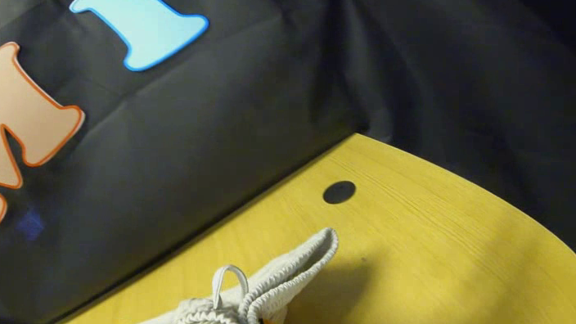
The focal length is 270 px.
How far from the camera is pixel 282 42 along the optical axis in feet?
1.445

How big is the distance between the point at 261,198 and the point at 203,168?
130 millimetres

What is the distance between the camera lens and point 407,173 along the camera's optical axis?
14.72 inches

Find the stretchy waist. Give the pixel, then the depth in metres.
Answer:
[236, 314], 0.113 metres

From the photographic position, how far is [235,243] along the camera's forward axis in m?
0.401

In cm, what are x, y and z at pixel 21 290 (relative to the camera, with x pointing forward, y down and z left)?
(28.2, 29.1, 59.1)

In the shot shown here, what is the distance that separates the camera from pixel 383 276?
245 mm

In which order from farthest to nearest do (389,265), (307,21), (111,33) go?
(307,21), (111,33), (389,265)

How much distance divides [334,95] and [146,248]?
1.644 feet

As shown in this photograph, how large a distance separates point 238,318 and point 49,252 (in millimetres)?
491

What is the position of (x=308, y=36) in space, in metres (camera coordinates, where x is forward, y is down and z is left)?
(0.457, -0.279, -0.052)

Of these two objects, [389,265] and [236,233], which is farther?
[236,233]

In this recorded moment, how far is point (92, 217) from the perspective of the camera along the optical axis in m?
0.357

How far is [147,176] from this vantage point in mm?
393

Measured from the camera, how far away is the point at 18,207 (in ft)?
0.928

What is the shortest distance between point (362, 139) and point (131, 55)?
46.0 centimetres

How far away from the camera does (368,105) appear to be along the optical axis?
0.545 meters
